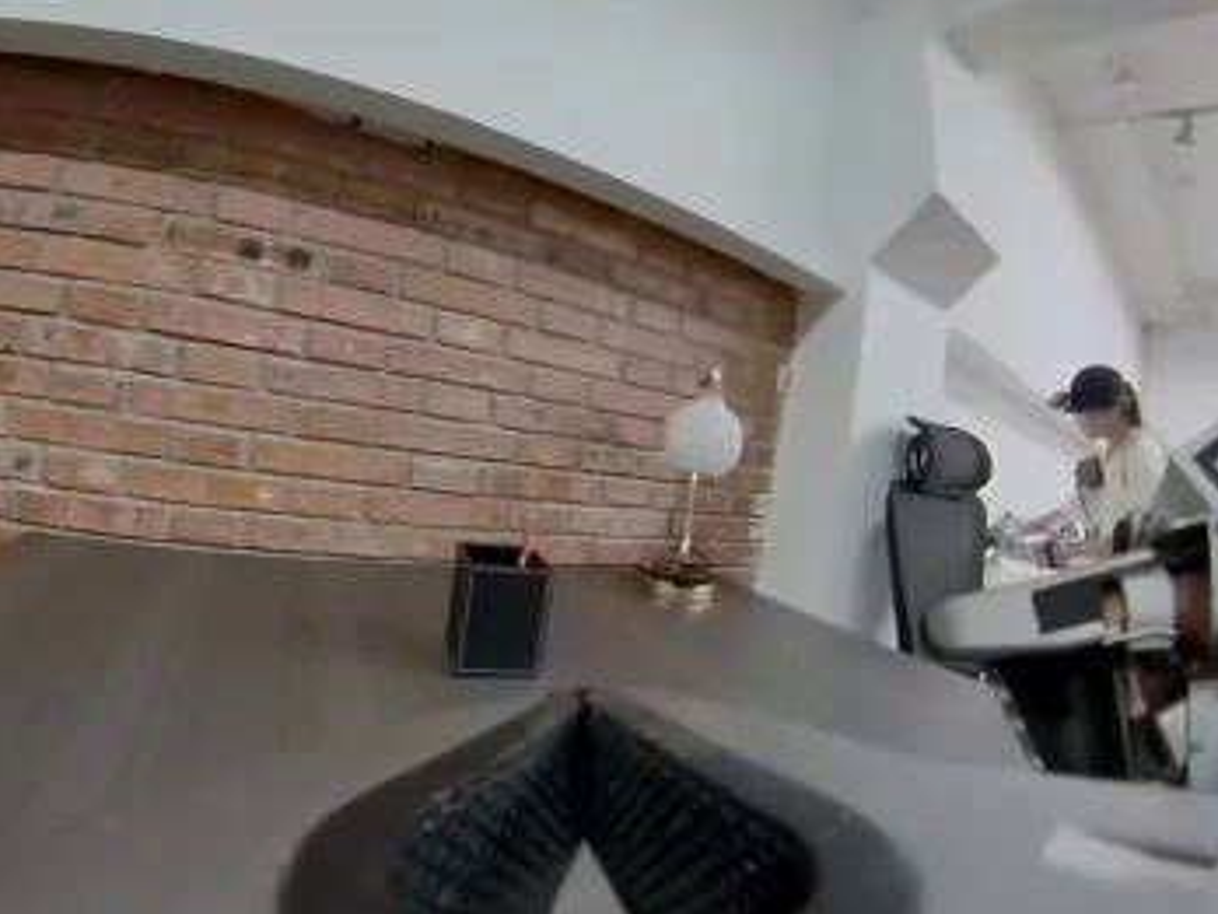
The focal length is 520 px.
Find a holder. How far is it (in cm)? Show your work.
Pixel: (495, 604)
Endpoints: (448, 605), (549, 617)
Apparent size = √((549 − 448)² + (617 − 605)²) = 102 px
Actual size ≈ 10.0 cm
Distance = focal length × actual size ÷ apparent size = 520 × 10.0 ÷ 102 = 51.0 cm
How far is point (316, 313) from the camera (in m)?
0.73
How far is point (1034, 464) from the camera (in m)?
2.19
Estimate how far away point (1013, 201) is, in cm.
162.7
